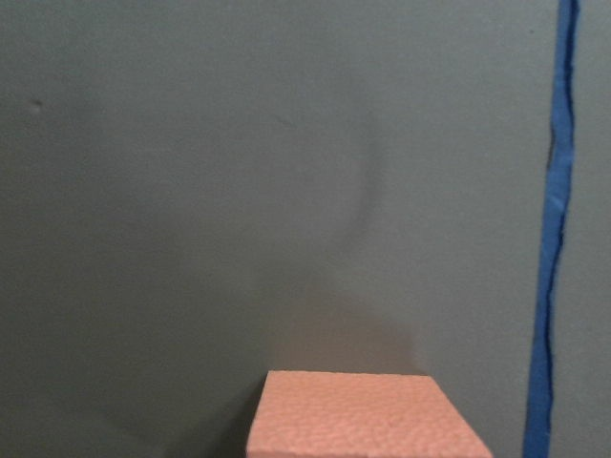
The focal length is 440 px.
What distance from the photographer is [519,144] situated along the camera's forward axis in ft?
0.55

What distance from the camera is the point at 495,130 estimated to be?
16.8 centimetres

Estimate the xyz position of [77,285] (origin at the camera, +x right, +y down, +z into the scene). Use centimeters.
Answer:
(-8.7, 2.1, 16.8)

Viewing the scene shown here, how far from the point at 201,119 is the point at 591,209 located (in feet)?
0.50

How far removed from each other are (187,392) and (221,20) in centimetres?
14.1

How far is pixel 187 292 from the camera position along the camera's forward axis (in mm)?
169

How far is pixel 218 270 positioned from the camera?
0.553 ft

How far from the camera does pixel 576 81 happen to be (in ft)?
0.55

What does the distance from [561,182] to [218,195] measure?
5.12 inches

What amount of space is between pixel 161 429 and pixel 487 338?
0.13 metres

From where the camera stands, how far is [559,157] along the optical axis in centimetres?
16.8

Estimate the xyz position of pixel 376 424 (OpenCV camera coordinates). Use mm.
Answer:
(20, 56, 128)

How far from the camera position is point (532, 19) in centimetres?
16.7

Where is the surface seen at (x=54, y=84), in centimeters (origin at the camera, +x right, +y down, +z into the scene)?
(-9.5, -5.6, 16.8)

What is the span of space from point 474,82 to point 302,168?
0.07 m

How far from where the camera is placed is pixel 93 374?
0.17m

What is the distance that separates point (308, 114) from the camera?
6.60 inches

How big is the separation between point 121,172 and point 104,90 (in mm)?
32
